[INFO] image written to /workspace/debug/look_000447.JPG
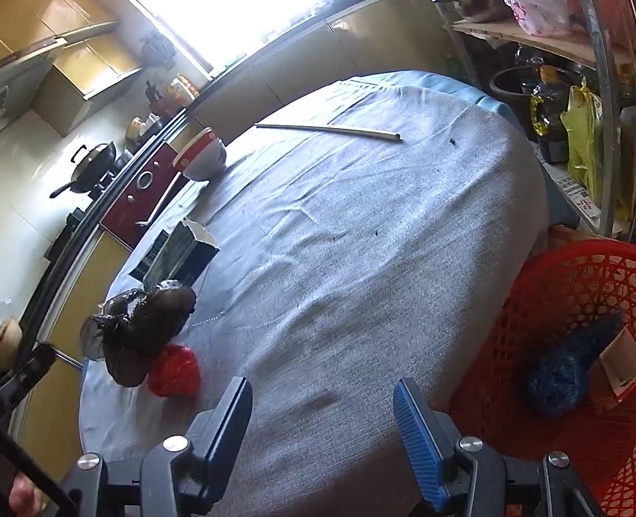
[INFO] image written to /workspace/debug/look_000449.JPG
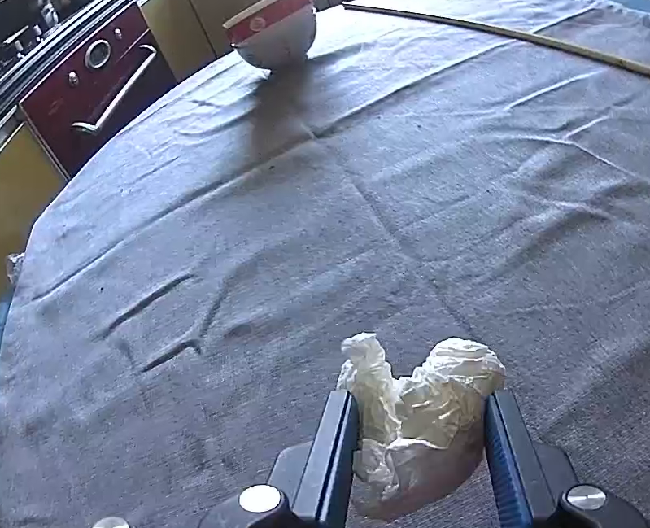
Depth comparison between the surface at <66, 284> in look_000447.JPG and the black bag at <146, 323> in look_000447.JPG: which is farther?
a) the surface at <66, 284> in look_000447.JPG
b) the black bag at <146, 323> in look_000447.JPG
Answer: a
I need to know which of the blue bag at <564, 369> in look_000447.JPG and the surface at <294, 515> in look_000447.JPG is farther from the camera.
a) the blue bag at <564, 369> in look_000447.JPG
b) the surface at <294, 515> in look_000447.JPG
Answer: a
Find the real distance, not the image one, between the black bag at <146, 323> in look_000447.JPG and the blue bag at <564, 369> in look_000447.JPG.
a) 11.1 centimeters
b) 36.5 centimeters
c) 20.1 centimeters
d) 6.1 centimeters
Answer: b
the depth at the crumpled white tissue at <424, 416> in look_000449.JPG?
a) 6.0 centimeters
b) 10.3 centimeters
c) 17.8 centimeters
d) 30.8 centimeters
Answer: b
